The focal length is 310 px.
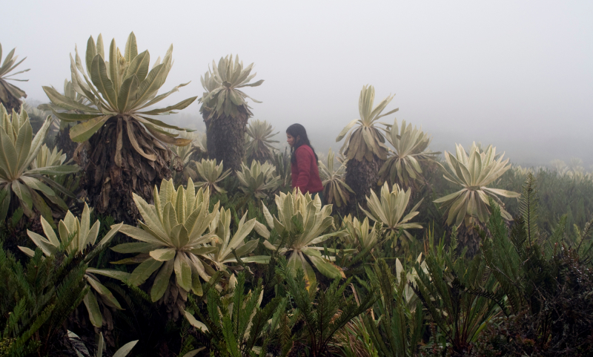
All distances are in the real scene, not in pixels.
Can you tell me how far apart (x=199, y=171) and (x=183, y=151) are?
1.11 metres

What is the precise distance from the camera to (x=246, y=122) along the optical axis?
6.71 m

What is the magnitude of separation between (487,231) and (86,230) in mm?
4506

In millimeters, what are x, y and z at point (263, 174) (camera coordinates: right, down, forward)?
(-541, -73, 5074)

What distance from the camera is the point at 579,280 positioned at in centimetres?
119

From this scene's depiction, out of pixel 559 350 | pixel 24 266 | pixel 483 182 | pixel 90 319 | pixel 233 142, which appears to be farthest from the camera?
pixel 233 142

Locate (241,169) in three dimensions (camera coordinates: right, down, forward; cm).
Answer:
(-120, -19, 674)

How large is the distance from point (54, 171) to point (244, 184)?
9.97 feet

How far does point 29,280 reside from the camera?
123cm

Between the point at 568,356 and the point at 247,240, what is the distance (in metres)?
2.05

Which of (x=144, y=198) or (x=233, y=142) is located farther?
(x=233, y=142)

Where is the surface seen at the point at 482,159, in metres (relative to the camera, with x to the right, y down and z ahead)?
(2.28, -0.24, 3.79)

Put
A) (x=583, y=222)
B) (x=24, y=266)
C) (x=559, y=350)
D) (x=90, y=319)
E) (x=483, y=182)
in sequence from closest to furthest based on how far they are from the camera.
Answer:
(x=559, y=350)
(x=90, y=319)
(x=24, y=266)
(x=483, y=182)
(x=583, y=222)

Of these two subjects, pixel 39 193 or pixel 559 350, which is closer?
pixel 559 350

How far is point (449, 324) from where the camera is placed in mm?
1647

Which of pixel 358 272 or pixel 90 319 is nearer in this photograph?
pixel 90 319

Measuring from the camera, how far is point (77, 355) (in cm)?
127

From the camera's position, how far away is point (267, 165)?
5465 mm

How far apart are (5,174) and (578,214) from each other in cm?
691

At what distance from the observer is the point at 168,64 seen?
90.7 inches

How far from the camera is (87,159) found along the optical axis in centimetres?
258

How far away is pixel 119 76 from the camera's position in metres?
2.21

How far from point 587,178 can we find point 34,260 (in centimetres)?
1200
